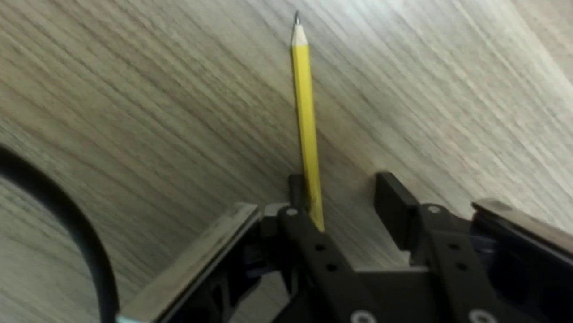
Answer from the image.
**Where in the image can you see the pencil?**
[305, 103]

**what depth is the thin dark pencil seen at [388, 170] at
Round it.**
I can't find the thin dark pencil in this picture.

